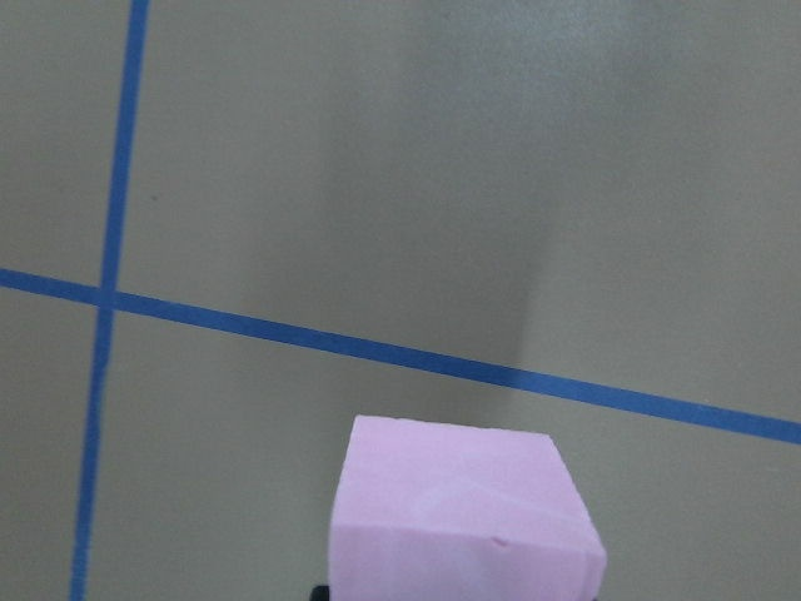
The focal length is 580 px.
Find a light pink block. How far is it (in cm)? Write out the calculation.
Location: (452, 512)
Opposite edges: (333, 508), (585, 508)
Span in pixels = 585 - 333 = 252 px
Physical span ≈ 5.3 cm
Depth = focal length × physical span / span in pixels = 580 × 5.3 / 252 = 12.2 cm
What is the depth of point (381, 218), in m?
0.288
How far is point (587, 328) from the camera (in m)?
0.280
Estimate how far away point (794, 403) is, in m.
0.270
